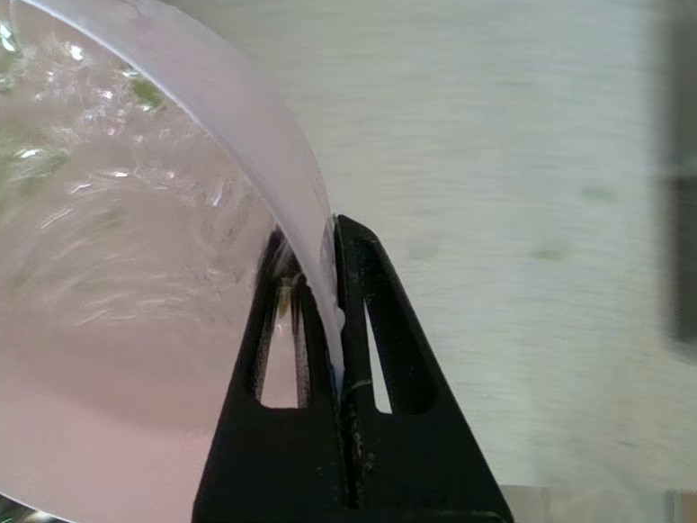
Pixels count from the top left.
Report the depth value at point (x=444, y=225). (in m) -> 0.330m.
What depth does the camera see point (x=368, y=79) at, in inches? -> About 11.9in from the camera.
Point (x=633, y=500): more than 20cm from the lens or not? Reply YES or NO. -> YES
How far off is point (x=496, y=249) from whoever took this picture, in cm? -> It's 33.0cm away.
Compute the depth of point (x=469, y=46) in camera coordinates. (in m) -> Estimated at 0.287m.
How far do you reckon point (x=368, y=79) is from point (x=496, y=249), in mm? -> roughly 115mm
